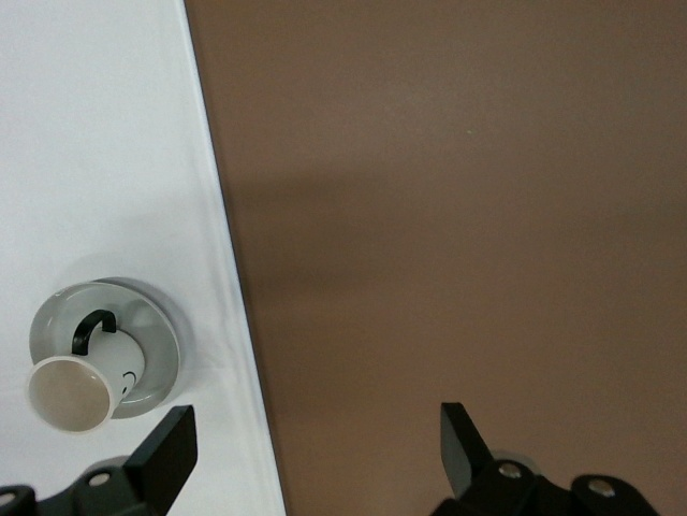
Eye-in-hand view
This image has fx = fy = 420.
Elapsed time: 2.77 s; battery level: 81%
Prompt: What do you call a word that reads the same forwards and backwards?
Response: A word that reads the same both ways is called a palindrome.

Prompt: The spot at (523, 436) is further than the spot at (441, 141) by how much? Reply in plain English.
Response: The depth gap between the spot at (441, 141) and the farther spot at (523, 436) is 86 millimetres.

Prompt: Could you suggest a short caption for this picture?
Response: Tipped mug on a plate

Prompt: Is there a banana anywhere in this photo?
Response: No, there is no banana in the photo.

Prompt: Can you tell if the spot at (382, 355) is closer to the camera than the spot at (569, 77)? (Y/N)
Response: N

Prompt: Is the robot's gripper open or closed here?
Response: The gripper is open, with its two black fingers wide apart.

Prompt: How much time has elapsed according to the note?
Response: The elapsed time is 2.77 s.

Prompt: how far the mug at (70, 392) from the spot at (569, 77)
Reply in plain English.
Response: As the crow flies, the mug at (70, 392) to the spot at (569, 77) is 635 millimetres.

